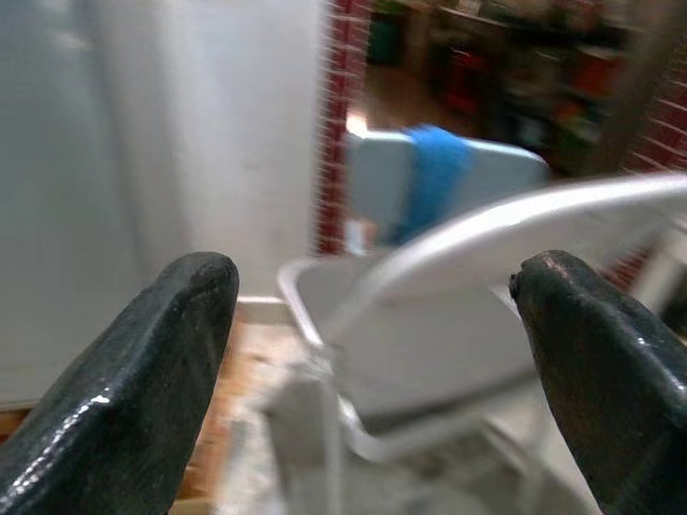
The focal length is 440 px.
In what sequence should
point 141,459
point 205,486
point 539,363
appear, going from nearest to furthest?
point 141,459 < point 539,363 < point 205,486

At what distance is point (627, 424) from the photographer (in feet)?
0.213

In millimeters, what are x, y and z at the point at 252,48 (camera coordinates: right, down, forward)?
(-183, -417, 872)

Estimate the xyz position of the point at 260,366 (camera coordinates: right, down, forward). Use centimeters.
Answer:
(-20.8, 28.5, 108.5)

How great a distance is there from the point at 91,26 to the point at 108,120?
0.101 metres

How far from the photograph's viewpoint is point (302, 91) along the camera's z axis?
91.7 centimetres

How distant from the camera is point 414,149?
0.760 m

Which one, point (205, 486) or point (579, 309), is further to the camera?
point (205, 486)

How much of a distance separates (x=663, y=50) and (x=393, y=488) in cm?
116.4

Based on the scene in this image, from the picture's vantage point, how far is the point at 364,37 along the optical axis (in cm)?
81.2

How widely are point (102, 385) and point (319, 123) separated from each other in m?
0.945

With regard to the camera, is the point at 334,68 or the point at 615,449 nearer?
the point at 615,449

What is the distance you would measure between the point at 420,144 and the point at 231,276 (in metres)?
0.702

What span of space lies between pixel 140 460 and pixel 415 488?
0.949 meters

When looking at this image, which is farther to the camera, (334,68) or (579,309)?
(334,68)

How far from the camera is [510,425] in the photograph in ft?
2.794

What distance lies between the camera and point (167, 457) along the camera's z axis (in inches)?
2.73

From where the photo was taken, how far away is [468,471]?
0.915 m

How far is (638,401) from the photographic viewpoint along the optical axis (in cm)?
6.2

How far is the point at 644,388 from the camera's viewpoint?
61mm

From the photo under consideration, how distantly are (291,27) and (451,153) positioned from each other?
0.419m

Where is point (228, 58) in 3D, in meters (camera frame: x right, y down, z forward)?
(-0.235, -0.400, 0.877)

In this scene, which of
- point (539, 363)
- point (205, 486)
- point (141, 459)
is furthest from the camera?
point (205, 486)
